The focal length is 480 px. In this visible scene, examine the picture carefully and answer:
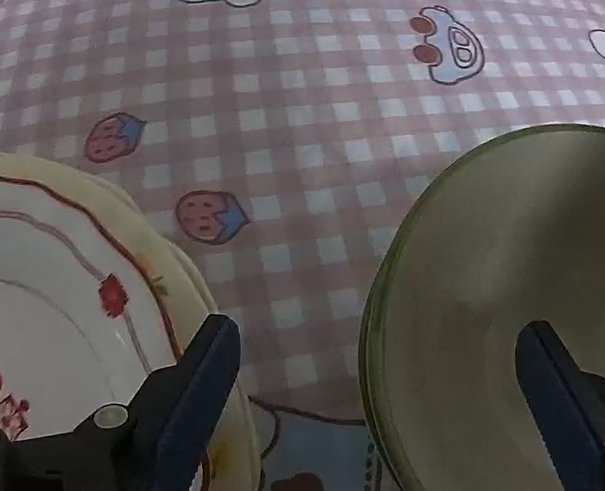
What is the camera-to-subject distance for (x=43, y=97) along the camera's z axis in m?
0.22

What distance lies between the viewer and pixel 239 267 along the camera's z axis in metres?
0.20

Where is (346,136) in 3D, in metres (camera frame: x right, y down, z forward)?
(0.021, -0.053, 0.227)

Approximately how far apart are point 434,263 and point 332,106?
0.473 ft

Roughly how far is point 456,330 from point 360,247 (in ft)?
0.32

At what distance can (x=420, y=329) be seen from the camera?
4.16 inches

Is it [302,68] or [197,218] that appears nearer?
[197,218]

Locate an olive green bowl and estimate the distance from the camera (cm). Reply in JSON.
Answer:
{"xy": [563, 316], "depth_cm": 12.5}

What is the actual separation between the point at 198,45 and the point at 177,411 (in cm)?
21.3

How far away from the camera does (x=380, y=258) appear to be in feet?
0.67

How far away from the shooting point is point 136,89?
0.23m

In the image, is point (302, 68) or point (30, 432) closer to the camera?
point (30, 432)

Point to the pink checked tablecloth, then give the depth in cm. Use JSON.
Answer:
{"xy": [293, 62], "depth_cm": 24.1}

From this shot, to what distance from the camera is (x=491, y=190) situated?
4.58 inches

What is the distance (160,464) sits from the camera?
0.244ft

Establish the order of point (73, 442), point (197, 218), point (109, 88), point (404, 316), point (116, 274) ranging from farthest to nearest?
point (109, 88)
point (197, 218)
point (116, 274)
point (404, 316)
point (73, 442)

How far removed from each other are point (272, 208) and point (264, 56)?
9.1cm

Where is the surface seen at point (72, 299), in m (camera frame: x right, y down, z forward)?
(-0.079, 0.019, 0.147)

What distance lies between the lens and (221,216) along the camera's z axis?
206 millimetres
